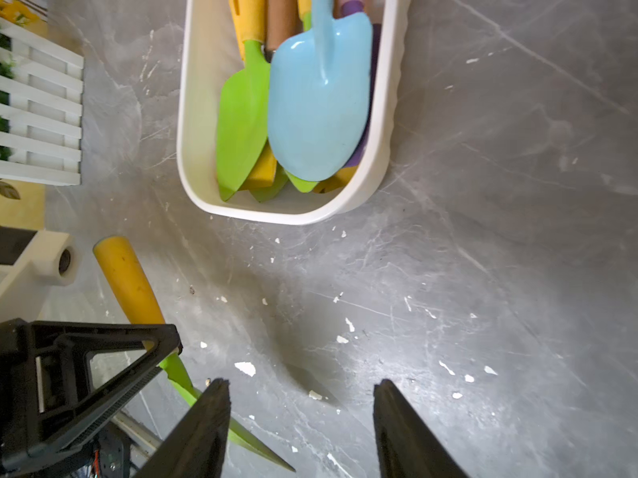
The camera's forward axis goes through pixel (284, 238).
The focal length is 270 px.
Give the vector from the gripper fingertips to the yellow handle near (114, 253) in inches, in the camera frame with x right, y down, z forward.

(-5.5, -1.6, 4.3)

State the position of the pale blue shovel relative to the fingertips of the gripper as x, y, z values in inches, with the camera axes being x right, y down, z forward.

(0.6, -6.1, 3.0)

